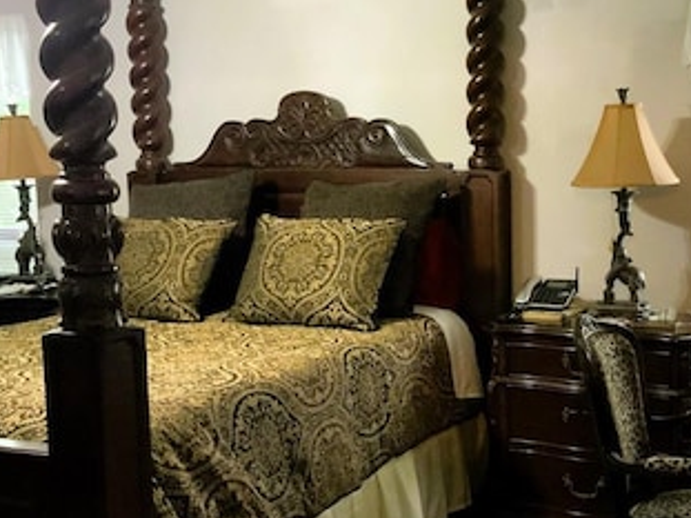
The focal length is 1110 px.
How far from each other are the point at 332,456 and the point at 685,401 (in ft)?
3.81

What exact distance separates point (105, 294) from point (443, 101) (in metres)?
2.17

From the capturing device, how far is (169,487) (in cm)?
258

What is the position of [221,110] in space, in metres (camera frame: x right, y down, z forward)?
(-0.52, -0.63, 4.79)

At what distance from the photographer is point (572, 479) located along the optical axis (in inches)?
145

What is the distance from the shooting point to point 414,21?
4.31 meters

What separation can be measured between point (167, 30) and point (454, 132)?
1.41 meters

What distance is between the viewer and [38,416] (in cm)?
266

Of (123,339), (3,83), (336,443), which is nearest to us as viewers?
(123,339)

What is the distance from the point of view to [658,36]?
3.86 meters

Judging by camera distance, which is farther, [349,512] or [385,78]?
[385,78]

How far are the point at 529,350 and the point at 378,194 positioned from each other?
2.66 feet

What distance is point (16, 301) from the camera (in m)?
4.69

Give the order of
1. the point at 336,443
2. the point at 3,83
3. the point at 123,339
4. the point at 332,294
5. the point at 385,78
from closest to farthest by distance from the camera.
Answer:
the point at 123,339, the point at 336,443, the point at 332,294, the point at 385,78, the point at 3,83

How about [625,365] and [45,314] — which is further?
[45,314]

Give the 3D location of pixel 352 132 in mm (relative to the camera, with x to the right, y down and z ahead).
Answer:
(30, -492, 4347)

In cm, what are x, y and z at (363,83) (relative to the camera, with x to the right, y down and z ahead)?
(7, -70, 444)

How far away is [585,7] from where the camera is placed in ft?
13.1

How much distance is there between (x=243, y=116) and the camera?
15.5 feet

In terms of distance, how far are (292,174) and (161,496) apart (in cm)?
210

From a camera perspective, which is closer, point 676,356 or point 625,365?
point 625,365

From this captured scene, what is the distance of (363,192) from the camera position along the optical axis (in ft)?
13.4

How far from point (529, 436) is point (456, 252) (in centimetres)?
74
